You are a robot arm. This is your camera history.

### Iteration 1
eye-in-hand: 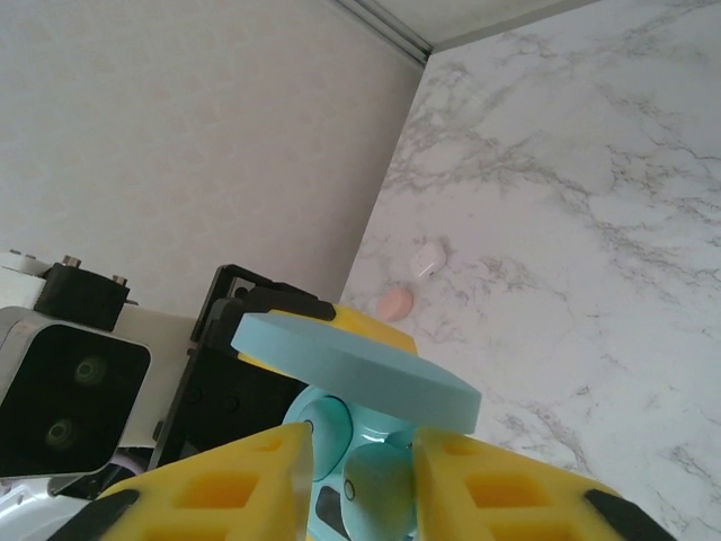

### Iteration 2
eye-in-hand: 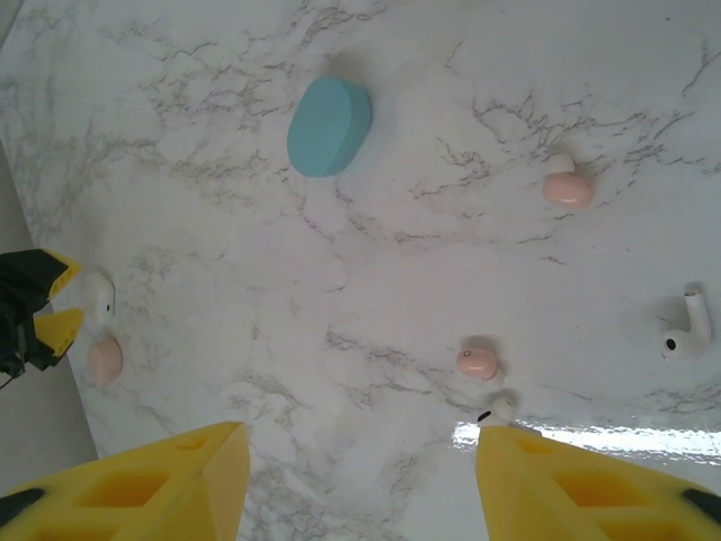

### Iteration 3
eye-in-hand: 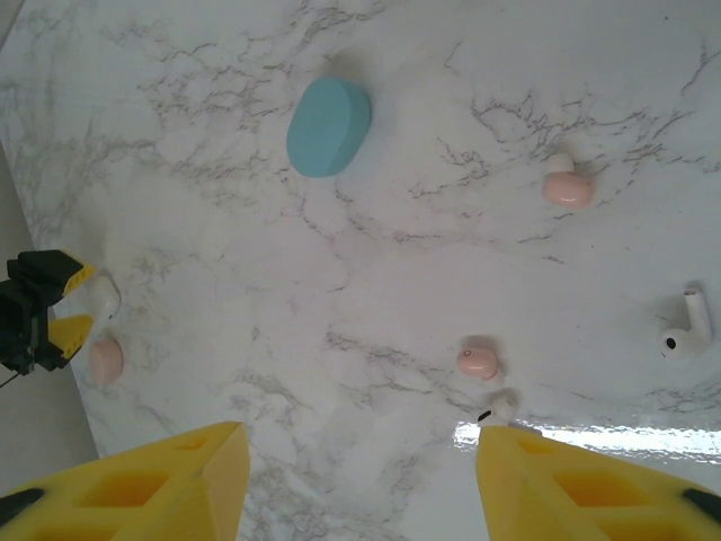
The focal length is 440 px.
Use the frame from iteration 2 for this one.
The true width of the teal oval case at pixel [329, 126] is 44 mm.
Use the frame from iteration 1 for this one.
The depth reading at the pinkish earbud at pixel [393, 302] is 636 mm.
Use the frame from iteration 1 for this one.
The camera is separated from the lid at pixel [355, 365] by 75 mm.
